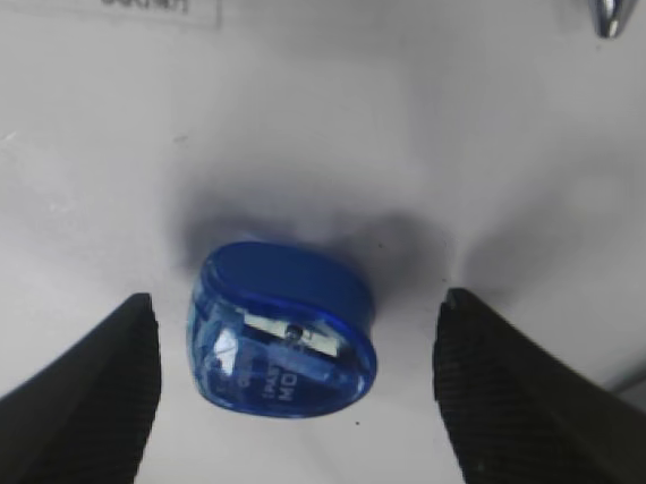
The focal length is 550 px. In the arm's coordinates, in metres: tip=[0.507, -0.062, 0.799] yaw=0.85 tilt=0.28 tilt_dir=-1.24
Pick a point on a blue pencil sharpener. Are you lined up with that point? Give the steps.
Blue pencil sharpener: pixel (279, 332)
Spot straight below the gripper: (293, 306)
Gap right in the image ≈ -0.001 m
Gap up in the image ≈ 0.003 m
Image right, in the arm's axes = (cos(yaw), sin(yaw)) = (cos(0.85), sin(0.85)) = (0.660, 0.751)
Image up, in the arm's axes = (-sin(yaw), cos(yaw)) = (-0.751, 0.660)
Move = gap right × image right + gap up × image up = -0.001 × (0.660, 0.751) + 0.003 × (-0.751, 0.660) = (-0.003, 0.001) m
Target = tip + move = (0.507, -0.062) + (-0.003, 0.001) = (0.504, -0.061) m
Distance to move = √((-0.003)² + 0.001²) = 0.003 m
Lined up (within 0.02 m)? 0.003 < 0.02, so yes
